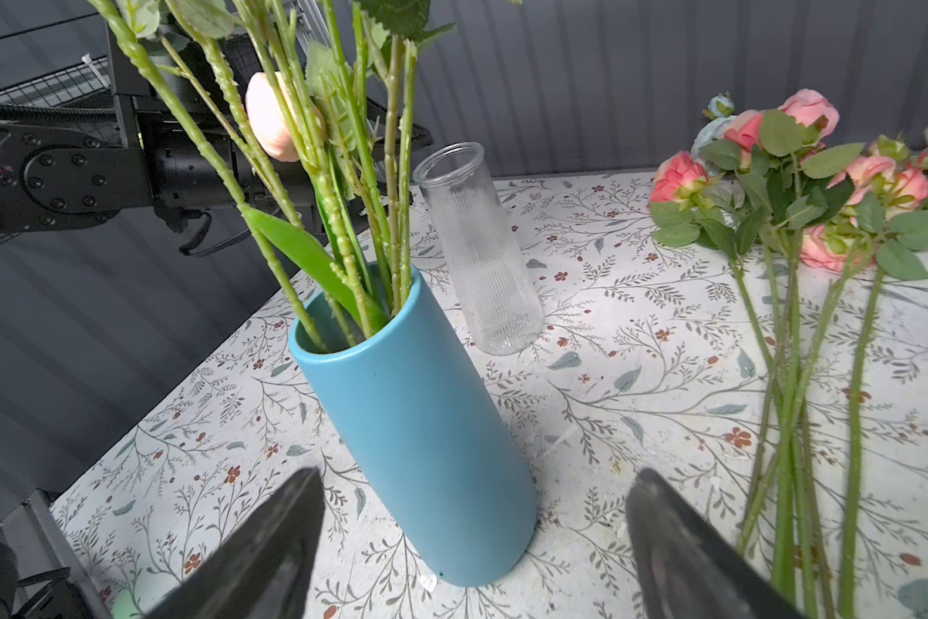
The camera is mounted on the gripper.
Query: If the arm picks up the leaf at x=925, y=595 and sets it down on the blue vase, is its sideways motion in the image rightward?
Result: no
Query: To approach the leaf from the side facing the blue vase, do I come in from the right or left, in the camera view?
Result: left
